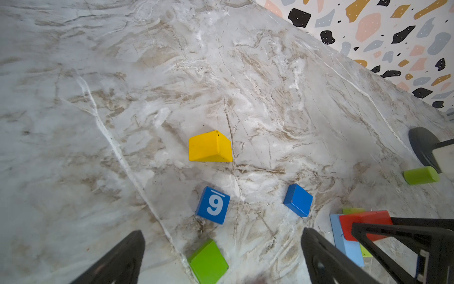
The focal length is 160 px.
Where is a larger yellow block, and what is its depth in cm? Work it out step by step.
Location: (210, 146)
Edge pixels: (188, 146), (231, 146)
Size in pixels = 231 - 188 = 43 px
Real size: about 5.4 cm
Depth = focal length * real size / size in pixels = 160 * 5.4 / 43 = 20.1 cm
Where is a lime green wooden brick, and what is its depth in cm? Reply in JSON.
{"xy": [208, 264], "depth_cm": 15.4}
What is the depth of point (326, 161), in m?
0.28
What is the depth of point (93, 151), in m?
0.17
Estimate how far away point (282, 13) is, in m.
0.42
